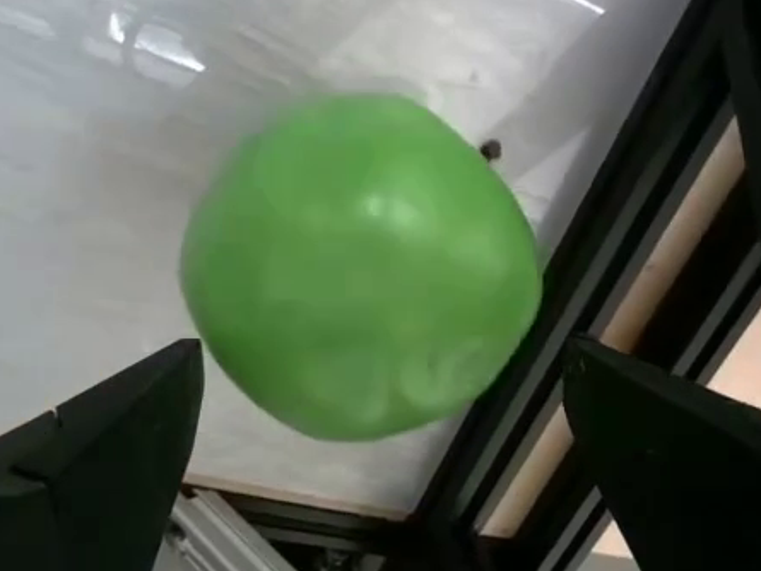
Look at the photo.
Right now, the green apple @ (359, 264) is 22 millimeters from the gripper tips.
